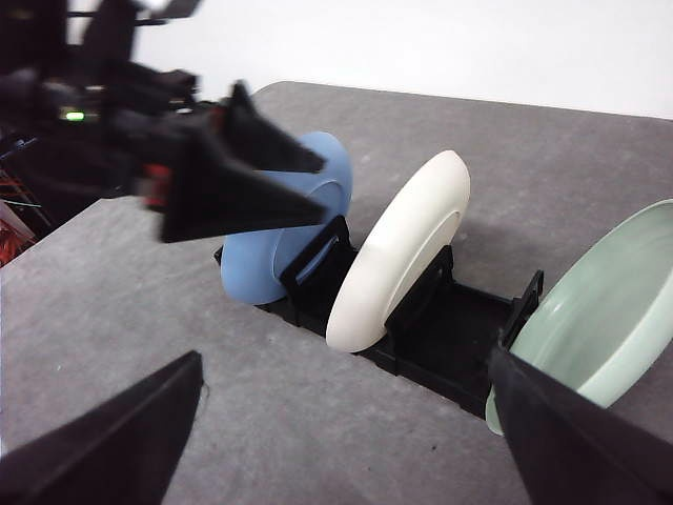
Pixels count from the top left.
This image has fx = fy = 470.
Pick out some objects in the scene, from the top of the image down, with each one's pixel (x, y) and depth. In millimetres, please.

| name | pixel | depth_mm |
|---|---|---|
| white plate | [424, 217] | 343 |
| blue plate | [252, 264] | 443 |
| white plate | [609, 318] | 359 |

